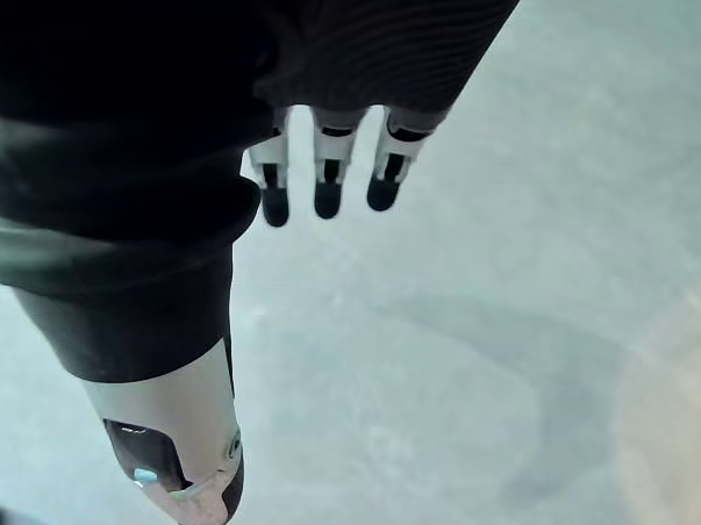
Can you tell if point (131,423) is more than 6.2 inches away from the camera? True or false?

false

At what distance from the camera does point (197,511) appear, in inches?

4.0 inches

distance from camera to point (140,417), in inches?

2.8 inches

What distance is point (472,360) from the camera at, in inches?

9.8 inches

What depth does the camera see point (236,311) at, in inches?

9.6 inches

